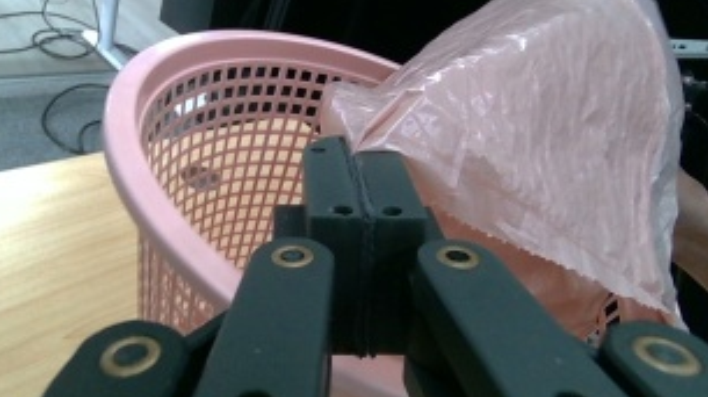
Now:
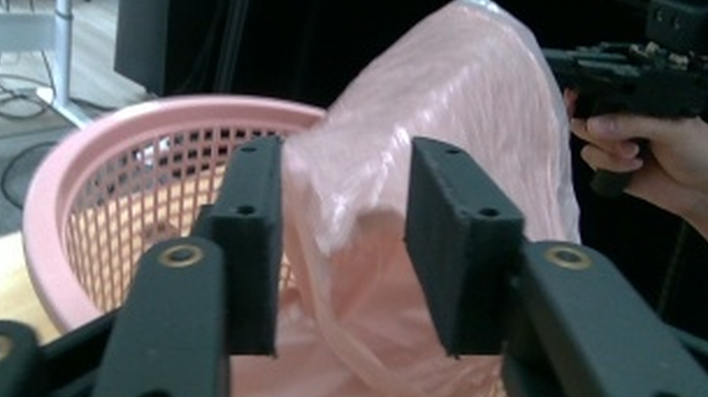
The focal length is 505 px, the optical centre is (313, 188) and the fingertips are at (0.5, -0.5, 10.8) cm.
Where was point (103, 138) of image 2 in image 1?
[171, 59]
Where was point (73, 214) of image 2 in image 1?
[142, 132]
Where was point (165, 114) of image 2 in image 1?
[233, 47]
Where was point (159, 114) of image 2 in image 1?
[224, 44]
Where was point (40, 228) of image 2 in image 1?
[123, 137]
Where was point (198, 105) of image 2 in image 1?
[265, 41]
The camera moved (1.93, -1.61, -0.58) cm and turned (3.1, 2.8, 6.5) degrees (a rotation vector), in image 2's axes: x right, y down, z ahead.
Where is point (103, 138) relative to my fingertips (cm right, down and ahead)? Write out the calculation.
Match in image 1: (171, 59)
Lens distortion: small
With the camera's turn undone = (171, 59) rotated by (-3.1, -2.8, -6.5) degrees = (134, 104)
Parallax in y = 104 − 138 = -34 px
Pixels from centre = 104 − 188 = -84 px
Depth = (focal length × move down − pixels from centre × move ahead) / parallax = (505 × (-1.61) − (-84) × (-0.58)) / (-34) = (-813.05 − 48.72) / (-34) = -861.77 / (-34) = 25.3 cm
Right of the camera = (x − centre x) × depth / focal length = (103 − 313) × 25.3 / 505 = -10.5 cm
Down from the camera = (y − centre y) × depth / focal length = (138 − 188) × 25.3 / 505 = -2.5 cm
From the fingertips = (right, down, depth) − fingertips = (-10.5, -2.5, 25.3) − (0.5, -0.5, 10.8) = (-11.0, -2.0, 14.5) cm
Is that point where the fingertips would close? no
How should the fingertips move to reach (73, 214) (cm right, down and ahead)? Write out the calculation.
Match in image 1: (142, 132)
Lens distortion: small
With the camera's turn undone = (142, 132) rotated by (-3.1, -2.8, -6.5) degrees = (111, 180)
Parallax in x = 111 − 73 = 38 px
Pixels from centre = 111 − 313 = -202 px
Depth = (focal length × move right − pixels from centre × move ahead) / parallax = (505 × 1.93 − (-202) × (-0.58)) / 38 = (974.65 − 117.16) / 38 = 857.49 / 38 = 22.6 cm
Right of the camera = (x − centre x) × depth / focal length = (73 − 313) × 22.6 / 505 = -10.7 cm
Down from the camera = (y − centre y) × depth / focal length = (214 − 188) × 22.6 / 505 = 1.2 cm
From the fingertips = (right, down, depth) − fingertips = (-10.7, 1.2, 22.6) − (0.5, -0.5, 10.8) = (-11.2, 1.7, 11.8) cm
Is that point where the fingertips would close? no
